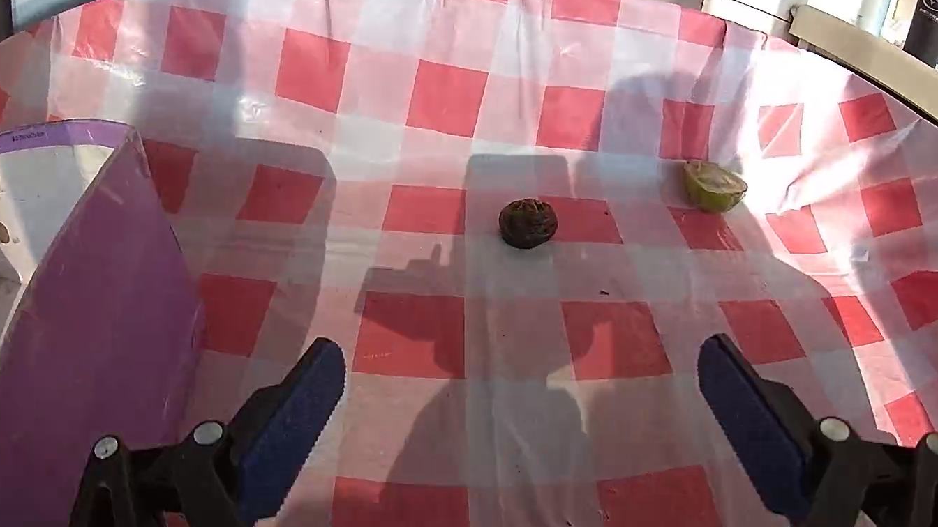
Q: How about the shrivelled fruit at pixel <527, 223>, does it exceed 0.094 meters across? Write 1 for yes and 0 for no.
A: 0
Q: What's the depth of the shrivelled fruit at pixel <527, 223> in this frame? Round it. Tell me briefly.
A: Maybe 0.28 meters.
